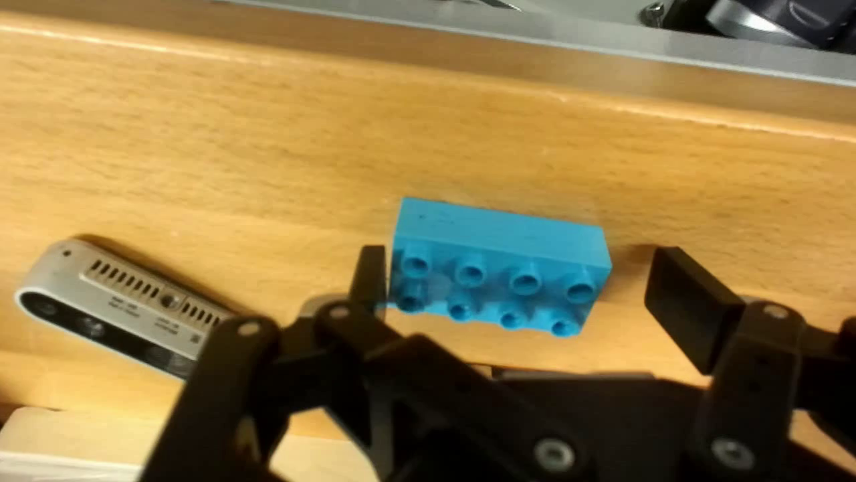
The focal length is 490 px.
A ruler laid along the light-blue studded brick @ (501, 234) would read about 6.3 centimetres.
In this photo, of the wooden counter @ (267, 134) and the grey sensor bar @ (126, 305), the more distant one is the grey sensor bar.
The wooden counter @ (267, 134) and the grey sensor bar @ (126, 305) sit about 8.9 centimetres from each other.
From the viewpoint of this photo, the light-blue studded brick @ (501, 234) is 14.9 centimetres away.
